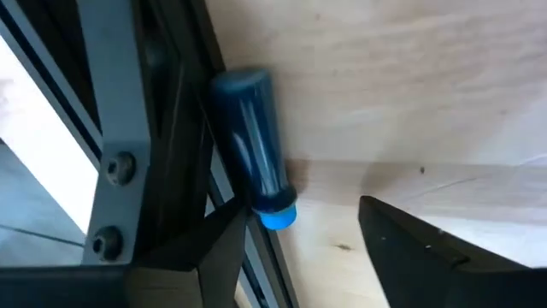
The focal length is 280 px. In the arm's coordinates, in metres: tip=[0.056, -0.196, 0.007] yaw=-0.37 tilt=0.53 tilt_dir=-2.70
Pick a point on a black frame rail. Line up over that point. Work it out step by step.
Black frame rail: pixel (119, 103)
Going straight down, the gripper lands at: (317, 166)
Offset right in the picture ≈ -0.045 m
Offset up in the picture ≈ 0.050 m
Picture right, in the arm's axes = (cos(yaw), sin(yaw)) = (cos(-0.37), sin(-0.37)) = (0.932, -0.362)
Picture up, in the arm's axes = (-sin(yaw), cos(yaw)) = (0.362, 0.932)
Move = offset right · picture right + offset up · picture up = -0.045 · (0.932, -0.362) + 0.050 · (0.362, 0.932) = (-0.024, 0.063) m
Target = tip + move = (0.056, -0.196) + (-0.024, 0.063) = (0.032, -0.133) m
Distance to move = √((-0.024)² + 0.063²) = 0.067 m
Lined up before the move (within 0.02 m)? 0.067 ≥ 0.02, so no
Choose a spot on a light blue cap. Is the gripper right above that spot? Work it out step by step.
Light blue cap: pixel (279, 217)
Going straight down, the gripper lands at: (317, 166)
Offset right in the picture ≈ -0.009 m
Offset up in the picture ≈ -0.012 m
Picture right, in the arm's axes = (cos(yaw), sin(yaw)) = (cos(-0.37), sin(-0.37)) = (0.932, -0.362)
Picture up, in the arm's axes = (-sin(yaw), cos(yaw)) = (0.362, 0.932)
Move = offset right · picture right + offset up · picture up = -0.009 · (0.932, -0.362) + (-0.012) · (0.362, 0.932) = (-0.013, -0.008) m
Target = tip + move = (0.056, -0.196) + (-0.013, -0.008) = (0.043, -0.204) m
Distance to move = √((-0.013)² + (-0.008)²) = 0.015 m
Lined up (within 0.02 m)? 0.015 < 0.02, so yes
